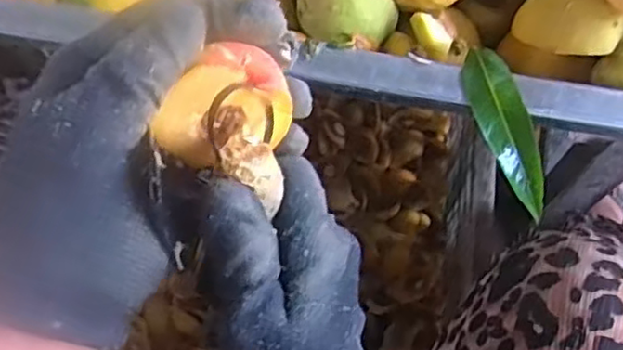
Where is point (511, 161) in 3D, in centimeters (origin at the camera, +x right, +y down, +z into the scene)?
(10.4, -0.7, 33.1)

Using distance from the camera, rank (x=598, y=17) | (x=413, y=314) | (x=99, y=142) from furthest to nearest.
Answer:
(x=413, y=314)
(x=598, y=17)
(x=99, y=142)

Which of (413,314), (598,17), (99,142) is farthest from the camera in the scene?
(413,314)

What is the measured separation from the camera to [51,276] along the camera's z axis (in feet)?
0.798

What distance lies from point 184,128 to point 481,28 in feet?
0.638

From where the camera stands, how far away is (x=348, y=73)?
0.345 metres

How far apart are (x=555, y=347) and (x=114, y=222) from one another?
0.219 meters

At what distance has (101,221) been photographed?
0.805 ft

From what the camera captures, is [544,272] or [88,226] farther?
[544,272]

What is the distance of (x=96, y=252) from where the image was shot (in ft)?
0.811

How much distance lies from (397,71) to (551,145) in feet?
1.215

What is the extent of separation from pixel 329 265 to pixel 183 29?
10.7 cm

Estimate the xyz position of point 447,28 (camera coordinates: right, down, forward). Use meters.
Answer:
(0.075, -0.081, 0.359)

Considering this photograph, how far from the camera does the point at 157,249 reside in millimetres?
262

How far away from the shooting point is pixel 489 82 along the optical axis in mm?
333

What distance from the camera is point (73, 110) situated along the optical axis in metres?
0.241

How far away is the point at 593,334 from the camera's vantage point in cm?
31.1

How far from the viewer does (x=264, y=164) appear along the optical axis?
10.65 inches

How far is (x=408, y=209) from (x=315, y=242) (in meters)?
0.360

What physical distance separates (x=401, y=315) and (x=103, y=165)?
382 millimetres

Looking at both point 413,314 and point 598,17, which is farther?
point 413,314

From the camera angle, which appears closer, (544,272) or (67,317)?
(67,317)

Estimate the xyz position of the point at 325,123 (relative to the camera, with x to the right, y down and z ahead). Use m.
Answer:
(0.015, -0.050, 0.642)
